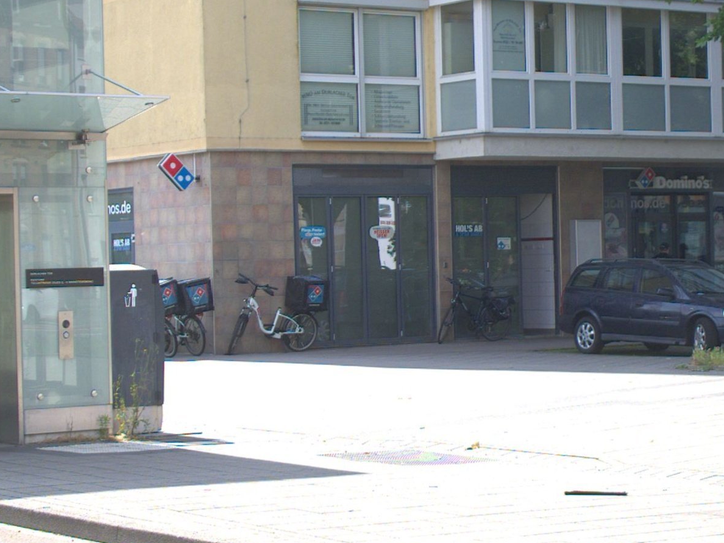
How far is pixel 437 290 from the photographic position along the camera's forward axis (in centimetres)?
3611

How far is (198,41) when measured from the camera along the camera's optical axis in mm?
34089

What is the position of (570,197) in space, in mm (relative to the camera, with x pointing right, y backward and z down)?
(3771, -37844, -1342)

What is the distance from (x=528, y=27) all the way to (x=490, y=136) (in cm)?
196

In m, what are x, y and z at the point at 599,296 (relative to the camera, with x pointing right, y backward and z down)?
(3.78, -33.26, 0.40)

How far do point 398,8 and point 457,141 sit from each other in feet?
8.11

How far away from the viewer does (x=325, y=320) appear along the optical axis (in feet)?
112

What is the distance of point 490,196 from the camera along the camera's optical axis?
3675 centimetres

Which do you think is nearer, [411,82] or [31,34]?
[31,34]

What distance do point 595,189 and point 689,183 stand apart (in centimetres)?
223

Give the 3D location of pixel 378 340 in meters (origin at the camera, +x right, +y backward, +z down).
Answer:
(0.28, -35.23, 1.16)

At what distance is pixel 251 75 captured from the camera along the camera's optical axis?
33.8 m

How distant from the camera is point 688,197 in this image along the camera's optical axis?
40.6 meters

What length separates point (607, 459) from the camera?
16.3m

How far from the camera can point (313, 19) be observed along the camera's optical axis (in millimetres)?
34449

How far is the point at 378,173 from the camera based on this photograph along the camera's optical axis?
35.4 meters

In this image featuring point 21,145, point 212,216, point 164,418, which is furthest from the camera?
point 212,216

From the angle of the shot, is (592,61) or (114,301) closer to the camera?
(114,301)

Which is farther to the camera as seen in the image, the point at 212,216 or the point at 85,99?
the point at 212,216

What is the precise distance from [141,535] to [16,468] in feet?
14.3

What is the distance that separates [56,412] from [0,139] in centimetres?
238

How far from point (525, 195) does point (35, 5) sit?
20.2 metres

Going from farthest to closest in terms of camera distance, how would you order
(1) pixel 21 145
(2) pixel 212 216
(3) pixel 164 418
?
(2) pixel 212 216
(3) pixel 164 418
(1) pixel 21 145
